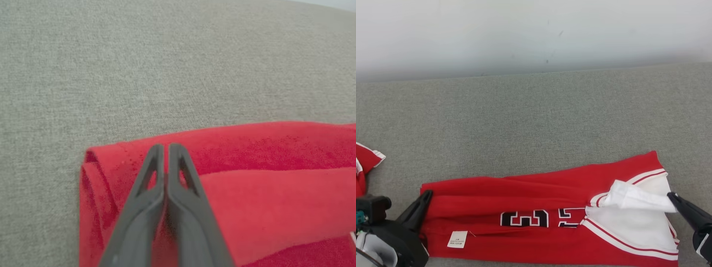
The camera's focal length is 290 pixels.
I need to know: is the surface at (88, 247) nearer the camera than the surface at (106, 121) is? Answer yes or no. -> Yes.
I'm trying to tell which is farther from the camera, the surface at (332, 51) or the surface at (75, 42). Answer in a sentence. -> The surface at (332, 51) is further.
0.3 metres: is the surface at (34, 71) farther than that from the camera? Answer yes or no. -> No.
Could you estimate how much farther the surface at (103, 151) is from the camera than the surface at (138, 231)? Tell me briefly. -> 0.050 metres behind.
